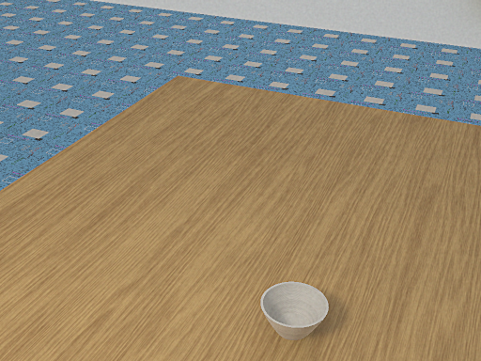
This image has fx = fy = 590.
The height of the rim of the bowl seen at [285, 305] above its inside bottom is 34 mm.
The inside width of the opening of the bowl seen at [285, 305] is 75 mm.
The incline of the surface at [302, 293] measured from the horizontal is 65°.
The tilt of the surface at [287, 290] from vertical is 23°.
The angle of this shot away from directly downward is 60°.
